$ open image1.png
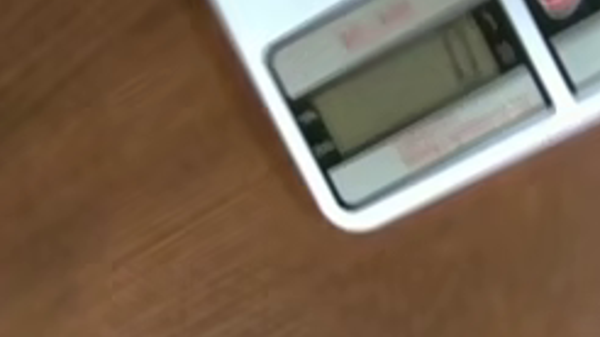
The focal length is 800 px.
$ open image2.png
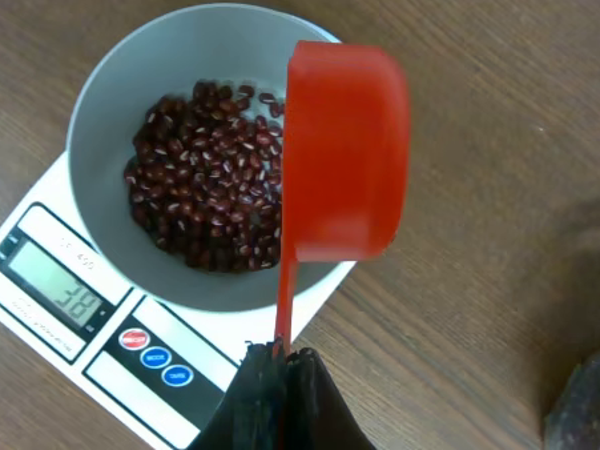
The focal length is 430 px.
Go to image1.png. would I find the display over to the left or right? Right.
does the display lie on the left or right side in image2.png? Left.
